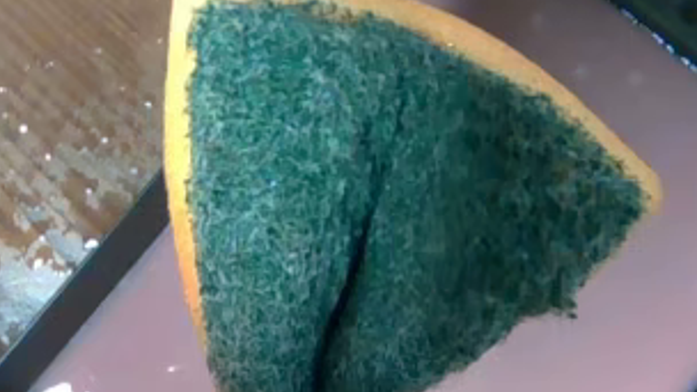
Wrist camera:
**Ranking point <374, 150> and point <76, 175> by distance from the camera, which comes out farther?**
Point <76, 175>, by depth.

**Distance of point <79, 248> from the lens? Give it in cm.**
Estimated at 25.0 centimetres.

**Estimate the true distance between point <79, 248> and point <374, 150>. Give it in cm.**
I get 19.5 centimetres.

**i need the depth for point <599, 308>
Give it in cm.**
25.9 centimetres.

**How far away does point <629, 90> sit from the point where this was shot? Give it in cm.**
Estimated at 26.0 centimetres.

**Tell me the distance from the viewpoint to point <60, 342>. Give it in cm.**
Somewhere near 23.9 centimetres.

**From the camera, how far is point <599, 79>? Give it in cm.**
Close to 26.0 centimetres.

